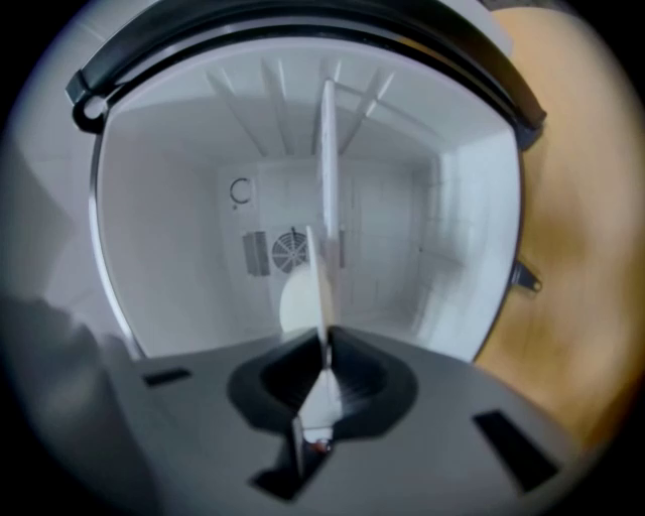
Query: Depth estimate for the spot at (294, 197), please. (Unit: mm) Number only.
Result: 253
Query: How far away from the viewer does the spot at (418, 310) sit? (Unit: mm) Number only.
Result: 278
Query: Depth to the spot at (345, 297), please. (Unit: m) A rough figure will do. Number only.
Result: 0.31
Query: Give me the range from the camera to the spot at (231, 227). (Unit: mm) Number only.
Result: 252
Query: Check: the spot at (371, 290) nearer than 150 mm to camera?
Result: No.
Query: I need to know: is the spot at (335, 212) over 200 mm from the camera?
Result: No.
